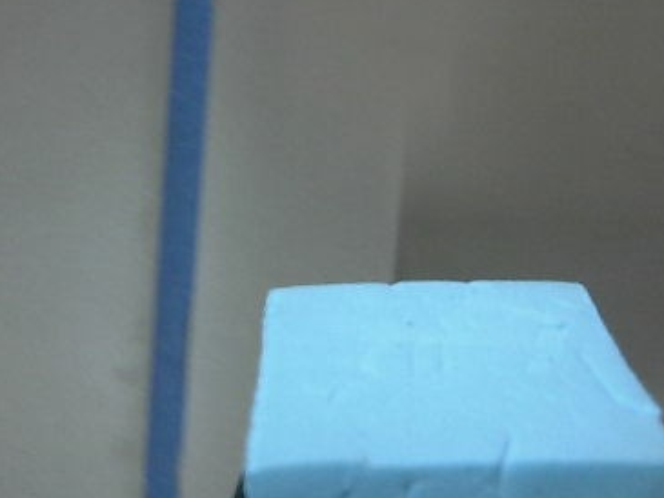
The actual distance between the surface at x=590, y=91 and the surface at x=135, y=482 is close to 6.1 inches.
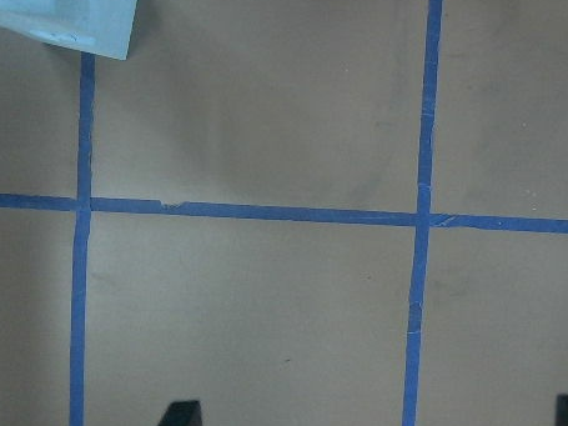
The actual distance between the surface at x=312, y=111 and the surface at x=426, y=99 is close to 3.2 inches.
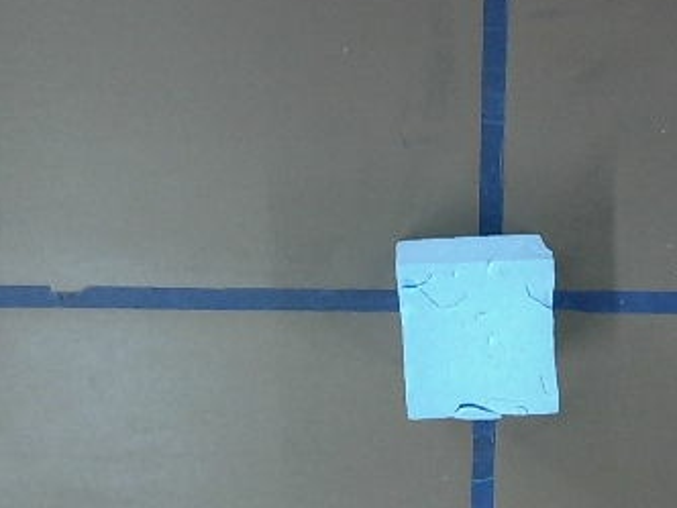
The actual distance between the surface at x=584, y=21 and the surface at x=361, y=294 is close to 5.7 inches.
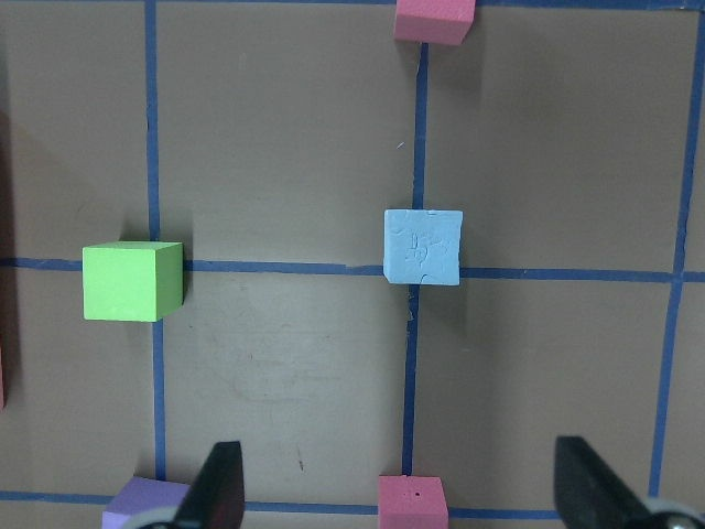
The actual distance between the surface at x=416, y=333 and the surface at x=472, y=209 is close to 4.9 inches.
